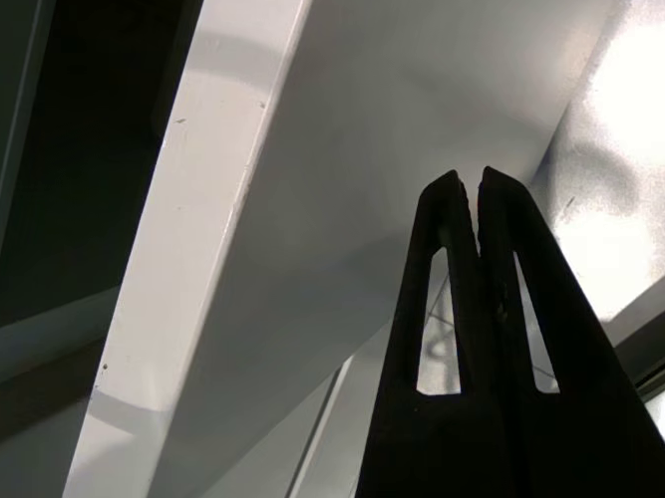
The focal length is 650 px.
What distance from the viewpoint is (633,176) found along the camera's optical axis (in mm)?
826

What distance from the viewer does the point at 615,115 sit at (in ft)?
2.694

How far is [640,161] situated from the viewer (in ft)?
2.685

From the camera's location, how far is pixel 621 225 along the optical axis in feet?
2.773

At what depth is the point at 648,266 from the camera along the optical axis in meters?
0.841

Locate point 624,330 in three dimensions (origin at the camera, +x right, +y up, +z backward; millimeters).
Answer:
(412, -116, -871)

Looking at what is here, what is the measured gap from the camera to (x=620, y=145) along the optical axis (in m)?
0.826

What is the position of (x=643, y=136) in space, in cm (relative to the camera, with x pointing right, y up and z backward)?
(41.4, 15.0, -81.1)

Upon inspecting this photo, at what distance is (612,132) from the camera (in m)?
0.827

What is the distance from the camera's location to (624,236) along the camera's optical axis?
0.847m

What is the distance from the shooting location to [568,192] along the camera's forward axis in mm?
869
